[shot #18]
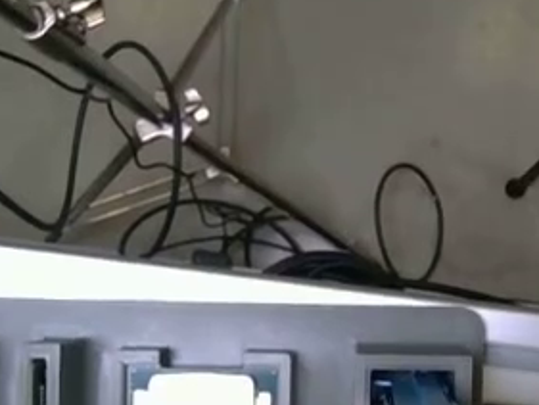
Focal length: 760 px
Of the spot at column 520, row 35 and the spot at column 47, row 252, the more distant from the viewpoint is the spot at column 520, row 35.
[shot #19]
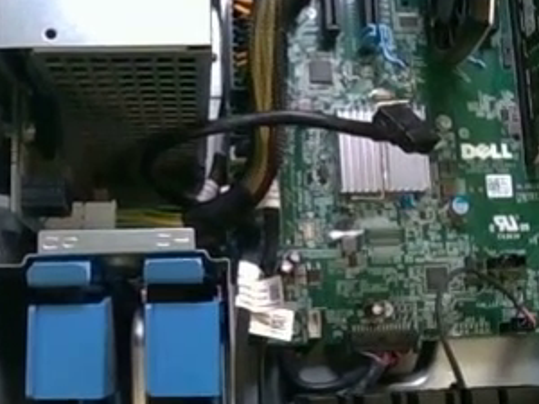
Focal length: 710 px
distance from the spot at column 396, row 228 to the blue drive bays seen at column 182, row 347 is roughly 181 millimetres
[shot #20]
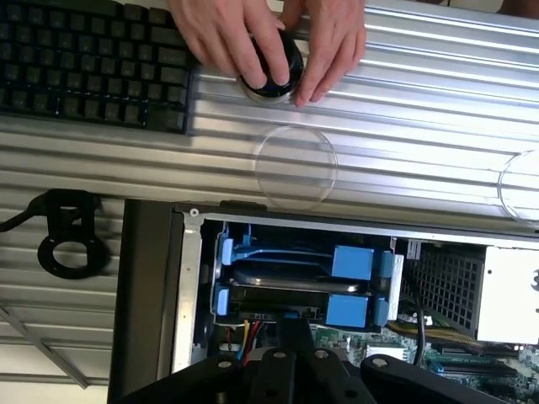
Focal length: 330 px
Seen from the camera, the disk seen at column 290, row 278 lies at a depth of 223 millimetres.
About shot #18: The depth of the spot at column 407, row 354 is 256 millimetres.
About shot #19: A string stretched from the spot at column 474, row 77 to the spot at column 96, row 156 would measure 200 millimetres.
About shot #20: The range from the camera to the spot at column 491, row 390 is 374 millimetres.
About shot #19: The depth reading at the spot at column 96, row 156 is 301 millimetres.
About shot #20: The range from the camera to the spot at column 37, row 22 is 317 millimetres.
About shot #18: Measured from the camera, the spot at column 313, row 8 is 1185 millimetres away.
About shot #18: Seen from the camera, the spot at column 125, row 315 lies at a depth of 288 millimetres.
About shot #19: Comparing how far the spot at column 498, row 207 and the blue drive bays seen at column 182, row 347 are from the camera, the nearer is the blue drive bays seen at column 182, row 347.
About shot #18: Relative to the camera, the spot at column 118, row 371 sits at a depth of 285 millimetres.
